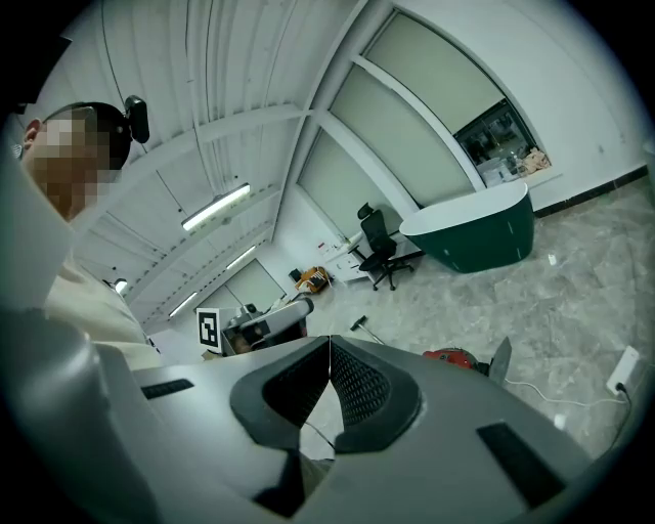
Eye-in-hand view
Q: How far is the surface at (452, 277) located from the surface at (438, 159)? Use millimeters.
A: I get 1366 mm.
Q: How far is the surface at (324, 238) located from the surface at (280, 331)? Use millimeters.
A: I get 3676 mm.
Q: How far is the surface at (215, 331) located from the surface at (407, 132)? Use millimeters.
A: I get 2318 mm.
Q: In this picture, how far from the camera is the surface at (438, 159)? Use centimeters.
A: Looks like 137 cm.
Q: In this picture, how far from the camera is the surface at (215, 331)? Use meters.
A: Somewhere near 0.18 m.
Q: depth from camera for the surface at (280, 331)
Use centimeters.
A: Close to 19 cm.
